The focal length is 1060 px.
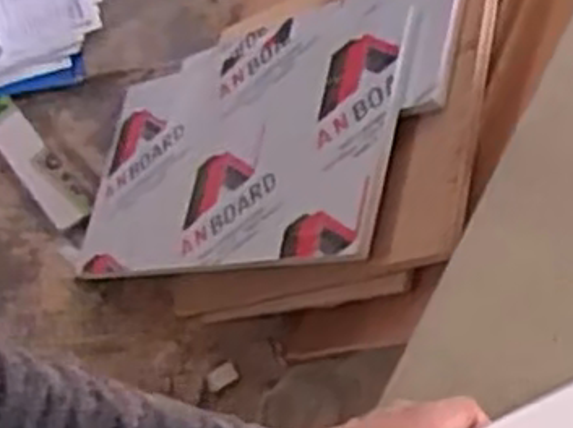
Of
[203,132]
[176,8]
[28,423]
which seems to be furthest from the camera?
[176,8]

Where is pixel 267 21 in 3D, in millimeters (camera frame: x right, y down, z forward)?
(-26, -264, 1490)

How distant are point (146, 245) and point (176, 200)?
2.88 inches

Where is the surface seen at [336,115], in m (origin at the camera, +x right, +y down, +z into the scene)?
(0.059, -0.113, 1.245)

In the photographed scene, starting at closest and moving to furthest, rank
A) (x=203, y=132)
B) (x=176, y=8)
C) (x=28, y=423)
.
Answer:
(x=28, y=423), (x=203, y=132), (x=176, y=8)

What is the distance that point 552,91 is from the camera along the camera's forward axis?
2.438 ft

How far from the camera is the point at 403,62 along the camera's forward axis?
122.1cm

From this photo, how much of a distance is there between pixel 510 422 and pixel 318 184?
64.0 centimetres

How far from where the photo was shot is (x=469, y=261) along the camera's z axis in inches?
27.38

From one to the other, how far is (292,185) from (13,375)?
0.78 m

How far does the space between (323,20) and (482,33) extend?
0.24 metres

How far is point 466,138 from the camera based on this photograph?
1190 mm

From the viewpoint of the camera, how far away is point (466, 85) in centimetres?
119.6

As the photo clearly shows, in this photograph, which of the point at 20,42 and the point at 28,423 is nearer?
the point at 28,423

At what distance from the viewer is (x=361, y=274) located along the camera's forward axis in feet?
3.98

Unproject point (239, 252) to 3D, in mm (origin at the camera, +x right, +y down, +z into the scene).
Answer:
(-56, 46, 1266)

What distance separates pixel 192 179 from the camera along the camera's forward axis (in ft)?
4.61

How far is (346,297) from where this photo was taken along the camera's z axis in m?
1.26

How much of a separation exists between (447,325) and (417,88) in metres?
0.57

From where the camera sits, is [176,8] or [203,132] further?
[176,8]

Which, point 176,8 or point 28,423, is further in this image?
point 176,8

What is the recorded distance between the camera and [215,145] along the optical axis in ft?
4.57
